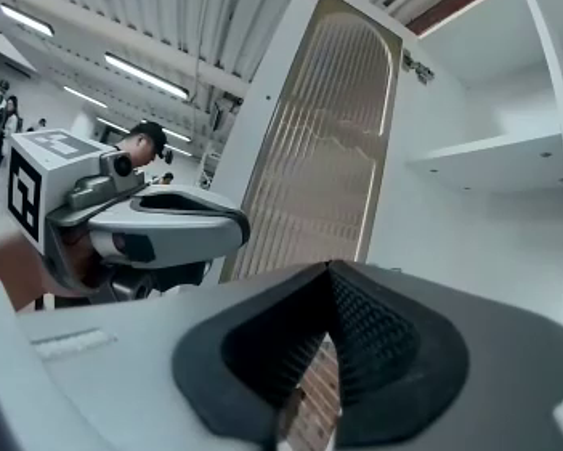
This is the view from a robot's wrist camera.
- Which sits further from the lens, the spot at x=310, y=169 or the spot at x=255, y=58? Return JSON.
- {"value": "spot at x=255, y=58"}
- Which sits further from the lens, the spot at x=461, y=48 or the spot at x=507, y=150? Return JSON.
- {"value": "spot at x=461, y=48"}
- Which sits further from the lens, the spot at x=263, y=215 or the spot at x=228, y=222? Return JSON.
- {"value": "spot at x=263, y=215"}
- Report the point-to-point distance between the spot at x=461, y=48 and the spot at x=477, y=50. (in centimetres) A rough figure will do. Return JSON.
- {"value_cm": 4}
